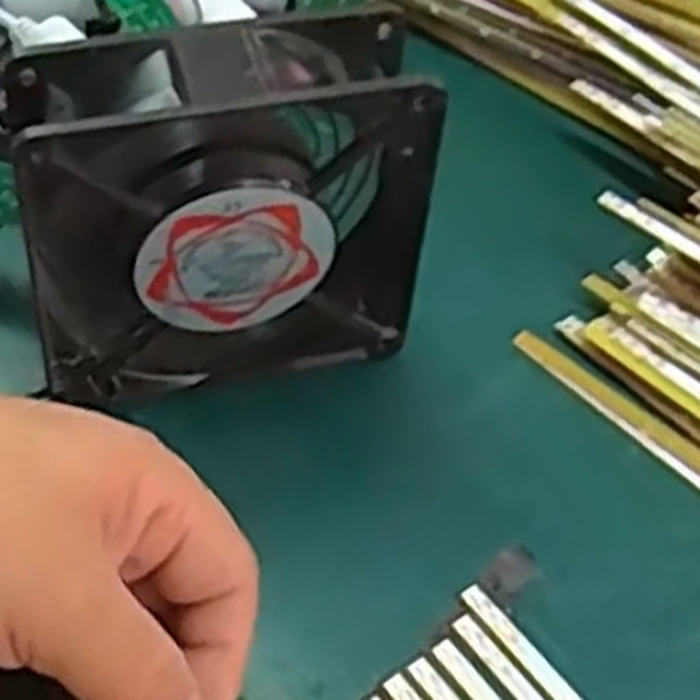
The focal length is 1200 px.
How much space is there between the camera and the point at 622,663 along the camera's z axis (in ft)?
1.158

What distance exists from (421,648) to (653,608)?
0.069 m

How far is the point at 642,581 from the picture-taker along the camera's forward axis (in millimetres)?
370

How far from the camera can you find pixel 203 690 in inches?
11.69

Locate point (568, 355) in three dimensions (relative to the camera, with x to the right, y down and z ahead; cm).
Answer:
(7.3, 0.1, 42.1)

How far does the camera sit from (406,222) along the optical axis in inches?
14.67

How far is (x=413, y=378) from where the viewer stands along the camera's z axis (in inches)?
16.06

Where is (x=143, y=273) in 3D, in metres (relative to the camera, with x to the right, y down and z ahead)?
(-0.060, -0.022, 0.346)

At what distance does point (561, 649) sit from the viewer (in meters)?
0.353

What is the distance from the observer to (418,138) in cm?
33.8

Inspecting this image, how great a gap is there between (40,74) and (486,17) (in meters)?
0.248

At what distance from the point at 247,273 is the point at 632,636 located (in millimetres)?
149

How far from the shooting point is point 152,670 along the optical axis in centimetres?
27.0

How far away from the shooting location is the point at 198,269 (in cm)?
35.1

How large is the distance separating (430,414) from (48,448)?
0.167m

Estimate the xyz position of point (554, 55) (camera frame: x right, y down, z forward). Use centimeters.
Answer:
(8.5, -12.3, 49.7)

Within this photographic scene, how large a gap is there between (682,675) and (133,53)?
0.748 feet

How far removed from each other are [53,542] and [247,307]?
5.19 inches
